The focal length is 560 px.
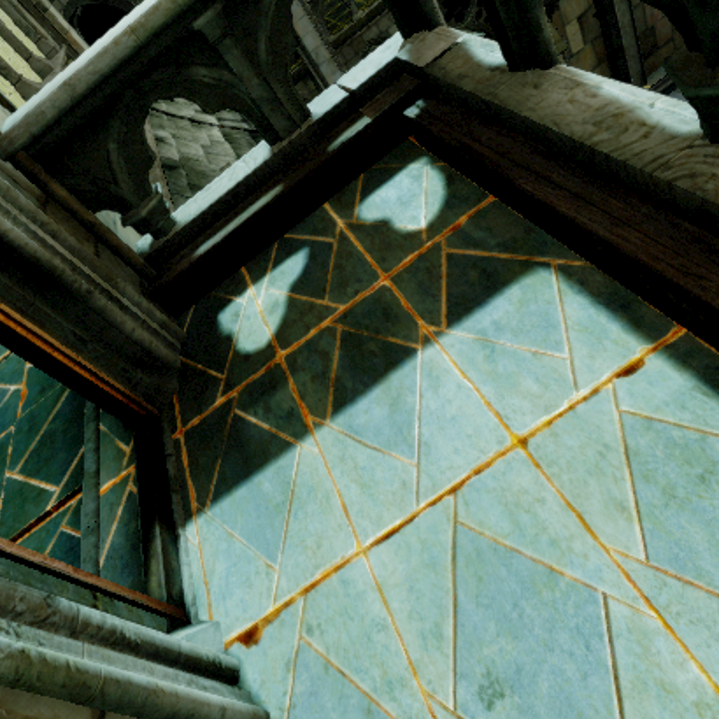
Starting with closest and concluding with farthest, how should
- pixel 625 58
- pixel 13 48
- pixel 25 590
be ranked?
pixel 25 590 → pixel 13 48 → pixel 625 58

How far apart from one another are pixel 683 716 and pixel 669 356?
895 millimetres

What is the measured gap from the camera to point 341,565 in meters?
1.88

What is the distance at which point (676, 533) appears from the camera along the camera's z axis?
150 cm

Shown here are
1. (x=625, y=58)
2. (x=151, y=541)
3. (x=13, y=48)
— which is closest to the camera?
(x=151, y=541)

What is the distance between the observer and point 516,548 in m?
1.66

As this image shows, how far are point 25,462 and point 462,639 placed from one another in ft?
9.86

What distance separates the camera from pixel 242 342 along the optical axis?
2.79 meters

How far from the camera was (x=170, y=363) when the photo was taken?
9.55 feet

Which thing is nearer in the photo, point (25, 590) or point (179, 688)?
point (25, 590)

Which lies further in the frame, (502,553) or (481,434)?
(481,434)

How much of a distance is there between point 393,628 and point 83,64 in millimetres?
2642

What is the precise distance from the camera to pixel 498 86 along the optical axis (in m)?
2.35

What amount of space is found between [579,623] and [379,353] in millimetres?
1145

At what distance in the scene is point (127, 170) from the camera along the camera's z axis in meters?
2.87

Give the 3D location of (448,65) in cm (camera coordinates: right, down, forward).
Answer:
(43, -145, 266)

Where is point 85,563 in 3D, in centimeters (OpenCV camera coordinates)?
(-121, 88, 247)

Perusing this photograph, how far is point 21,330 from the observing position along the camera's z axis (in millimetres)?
2206

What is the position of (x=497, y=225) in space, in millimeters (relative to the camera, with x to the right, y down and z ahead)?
(570, -577, 2371)

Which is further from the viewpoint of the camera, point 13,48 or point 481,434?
point 13,48

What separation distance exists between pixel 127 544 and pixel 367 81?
2.62 m

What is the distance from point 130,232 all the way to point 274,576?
2370 millimetres

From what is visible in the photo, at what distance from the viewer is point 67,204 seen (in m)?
2.75
